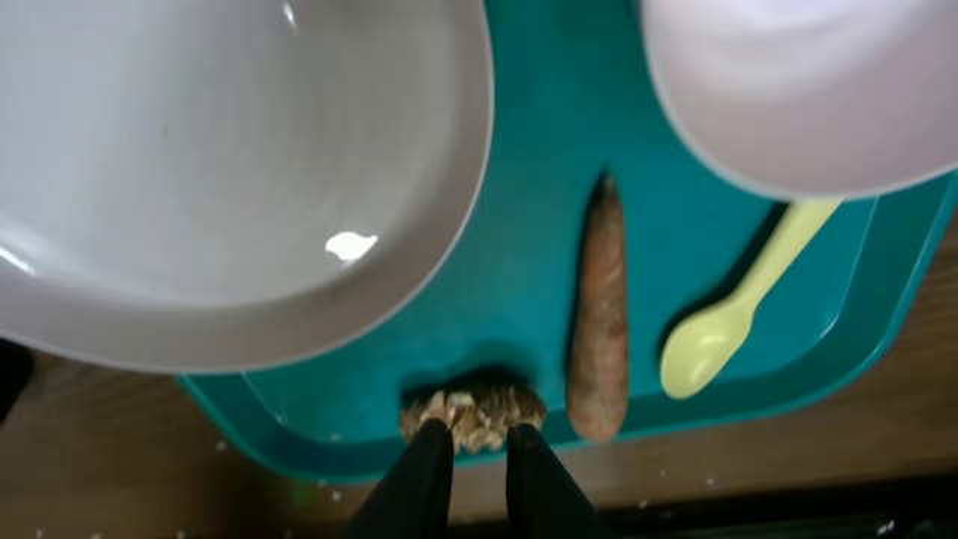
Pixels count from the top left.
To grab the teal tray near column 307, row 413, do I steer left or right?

left

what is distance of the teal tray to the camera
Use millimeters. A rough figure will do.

244 mm

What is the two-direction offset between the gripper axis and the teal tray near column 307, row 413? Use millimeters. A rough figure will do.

left: 87 mm; down: 100 mm

